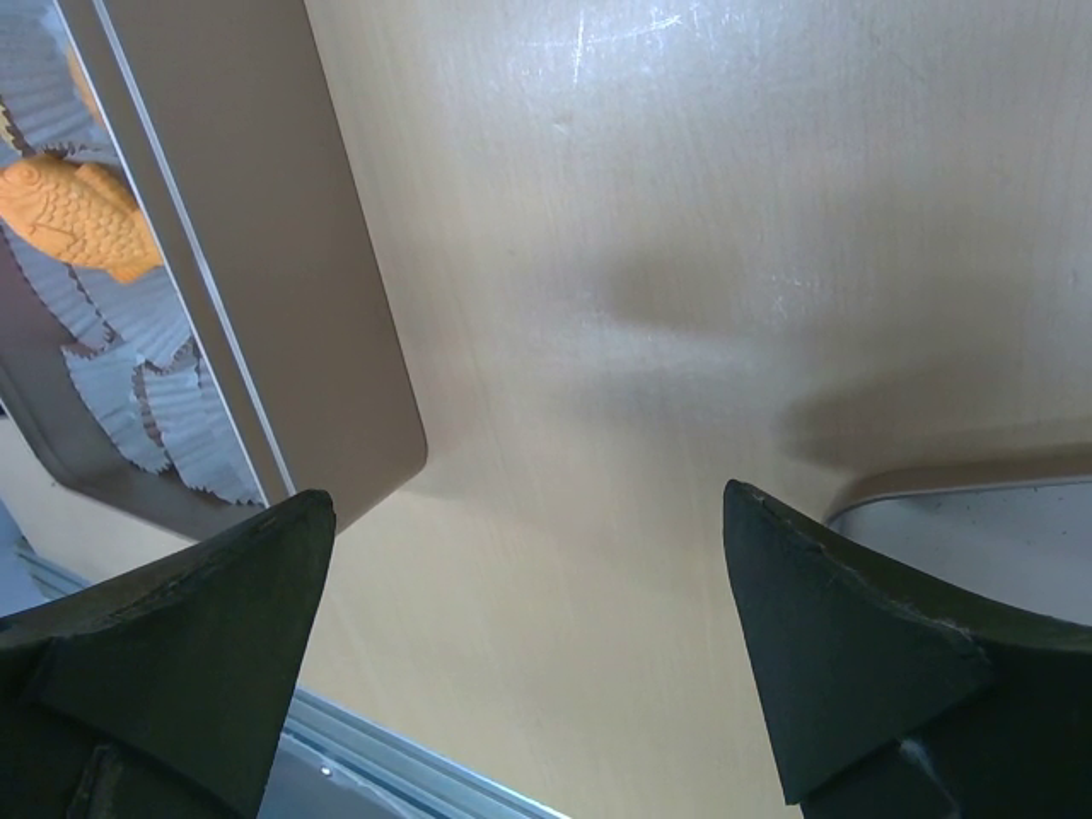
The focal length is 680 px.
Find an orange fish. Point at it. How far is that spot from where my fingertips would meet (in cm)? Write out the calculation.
Where the fingertips would meet: pixel (525, 502), depth ≈ 14.9 cm
Orange fish: pixel (74, 212), depth ≈ 21.8 cm
Forward = object depth - fingertip depth = 21.8 - 14.9 = 6.9 cm
Right of the fingertips ≈ -15.0 cm
Down from the fingertips ≈ -8.5 cm
Total distance = √(forward² + right² + down²) = √(6.9² + (-15.0)² + (-8.5)²) = 18.6 cm
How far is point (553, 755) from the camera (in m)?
0.283
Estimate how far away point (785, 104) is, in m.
0.122
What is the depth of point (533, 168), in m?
0.158
